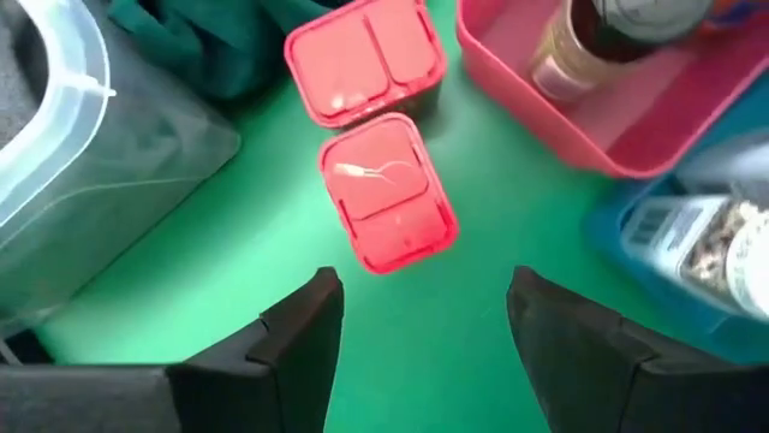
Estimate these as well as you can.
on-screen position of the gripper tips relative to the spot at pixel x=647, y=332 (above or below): Above.
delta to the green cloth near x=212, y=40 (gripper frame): Left: 10cm, up: 7cm, forward: 13cm.
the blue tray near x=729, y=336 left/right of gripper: Right.
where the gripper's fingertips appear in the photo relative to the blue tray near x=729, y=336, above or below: Above.
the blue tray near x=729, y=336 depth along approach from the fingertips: 10cm.
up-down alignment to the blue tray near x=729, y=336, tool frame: Down: 9cm.
